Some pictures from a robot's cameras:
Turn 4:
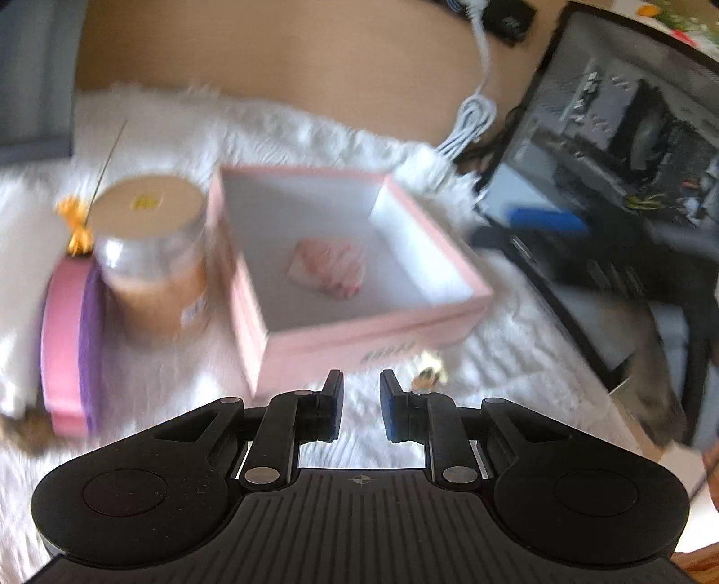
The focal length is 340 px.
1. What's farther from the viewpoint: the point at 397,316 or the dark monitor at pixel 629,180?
The dark monitor at pixel 629,180
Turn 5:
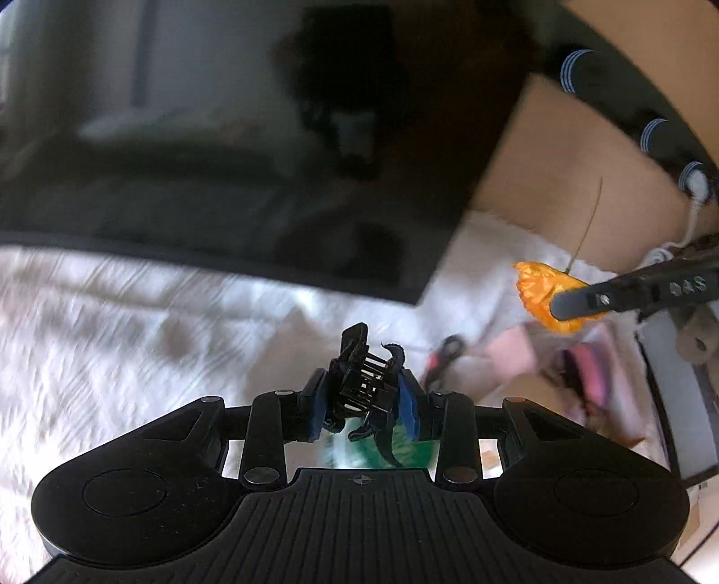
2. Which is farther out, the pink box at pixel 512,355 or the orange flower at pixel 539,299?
The pink box
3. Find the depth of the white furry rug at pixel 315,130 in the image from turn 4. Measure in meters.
Around 0.409 m
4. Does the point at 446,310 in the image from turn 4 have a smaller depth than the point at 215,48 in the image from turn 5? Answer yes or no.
No
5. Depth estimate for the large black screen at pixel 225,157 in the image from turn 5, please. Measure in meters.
Around 0.207 m
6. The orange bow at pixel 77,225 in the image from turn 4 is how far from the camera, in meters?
Around 0.218 m
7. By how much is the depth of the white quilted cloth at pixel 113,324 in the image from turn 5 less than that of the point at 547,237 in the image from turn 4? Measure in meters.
0.188 m
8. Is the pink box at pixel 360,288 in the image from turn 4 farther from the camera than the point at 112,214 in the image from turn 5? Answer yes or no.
Yes
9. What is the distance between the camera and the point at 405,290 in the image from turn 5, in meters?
Around 0.304 m
